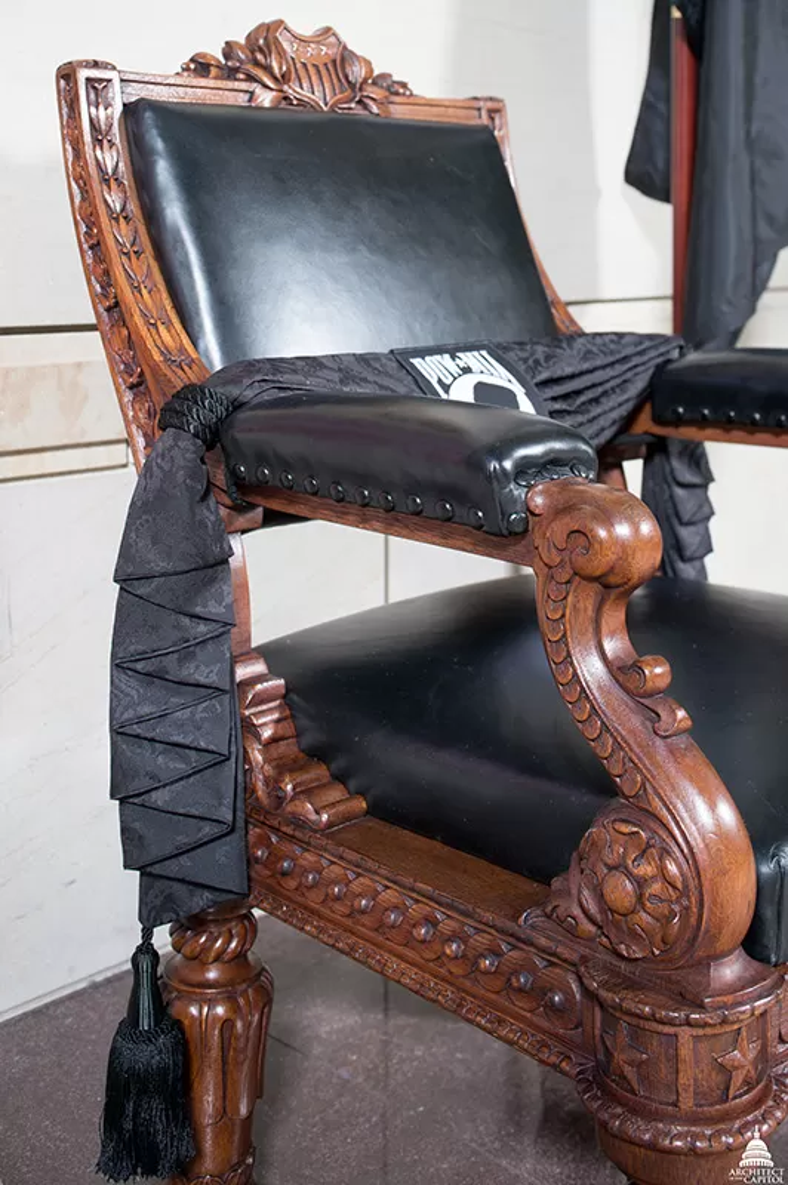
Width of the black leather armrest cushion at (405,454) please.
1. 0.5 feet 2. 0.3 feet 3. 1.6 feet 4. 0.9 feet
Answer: 2
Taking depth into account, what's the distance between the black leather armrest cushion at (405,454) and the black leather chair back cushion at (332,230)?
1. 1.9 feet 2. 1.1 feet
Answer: 1
